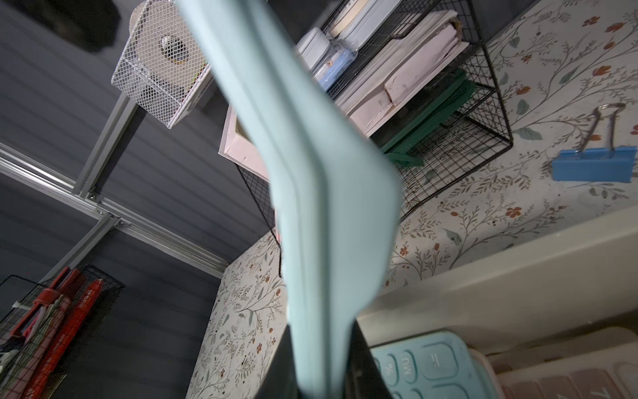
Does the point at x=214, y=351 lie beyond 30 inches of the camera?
no

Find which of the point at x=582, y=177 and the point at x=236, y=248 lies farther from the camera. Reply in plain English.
Between the point at x=236, y=248 and the point at x=582, y=177, the one that lies farther from the camera is the point at x=236, y=248.

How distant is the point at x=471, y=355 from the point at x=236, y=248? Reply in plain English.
Between the point at x=236, y=248 and the point at x=471, y=355, the distance is 31.3 inches.

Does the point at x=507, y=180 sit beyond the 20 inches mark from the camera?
no

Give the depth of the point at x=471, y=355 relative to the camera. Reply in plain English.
The point at x=471, y=355 lies at roughly 5.7 inches from the camera.

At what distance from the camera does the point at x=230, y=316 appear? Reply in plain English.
From the lens, the point at x=230, y=316 is about 23.9 inches away.

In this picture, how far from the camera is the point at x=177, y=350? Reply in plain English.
The point at x=177, y=350 is at a depth of 24.5 inches.

